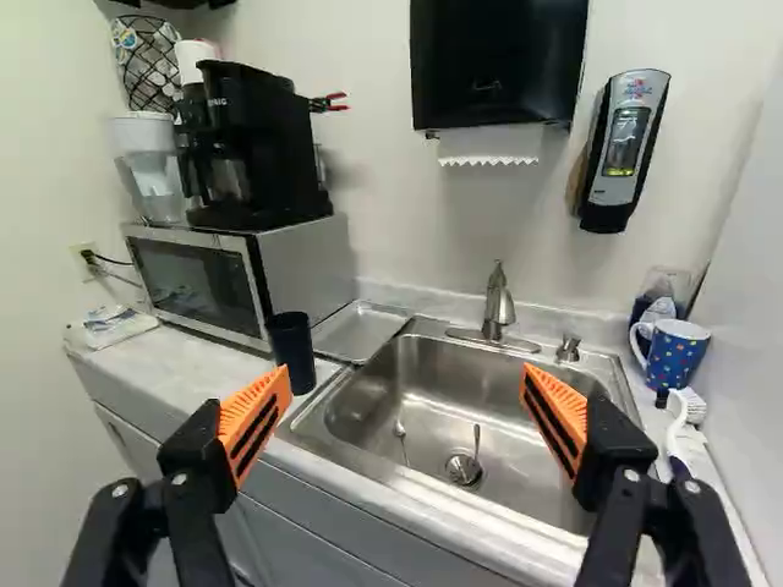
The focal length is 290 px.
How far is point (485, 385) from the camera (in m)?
0.759
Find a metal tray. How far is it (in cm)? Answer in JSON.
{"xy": [351, 335], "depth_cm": 80.2}
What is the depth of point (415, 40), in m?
0.488
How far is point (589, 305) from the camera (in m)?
0.737
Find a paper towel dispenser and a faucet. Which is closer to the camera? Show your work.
Paper towel dispenser: pixel (493, 61), depth ~ 45.9 cm
Faucet: pixel (498, 308), depth ~ 55.3 cm
Compare the depths: 45.9 < 55.3
Closer to the camera: paper towel dispenser
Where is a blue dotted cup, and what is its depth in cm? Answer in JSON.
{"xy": [678, 347], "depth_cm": 52.7}
